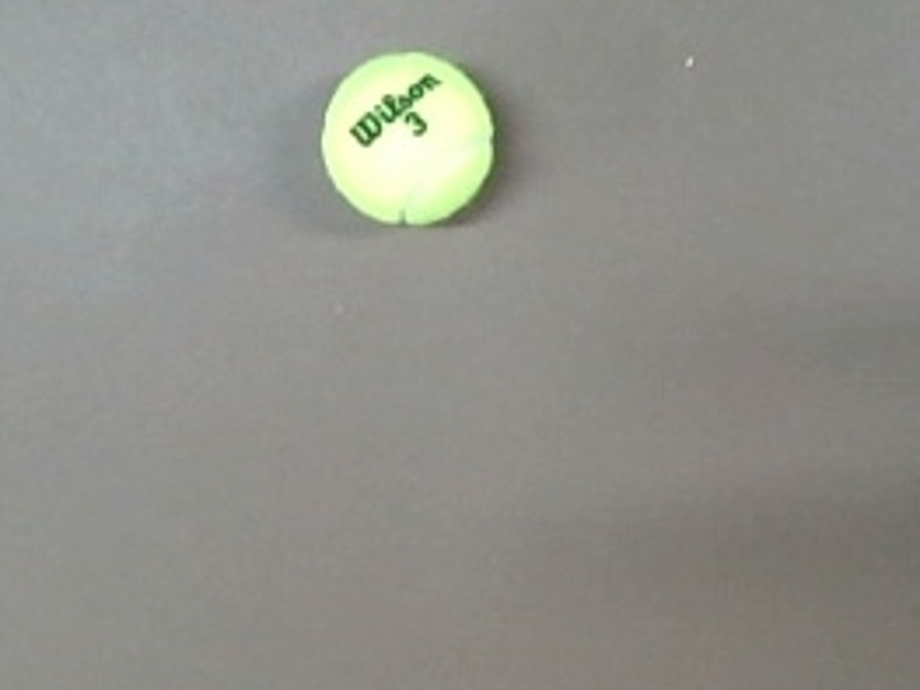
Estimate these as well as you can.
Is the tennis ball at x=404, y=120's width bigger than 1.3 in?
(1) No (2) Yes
2
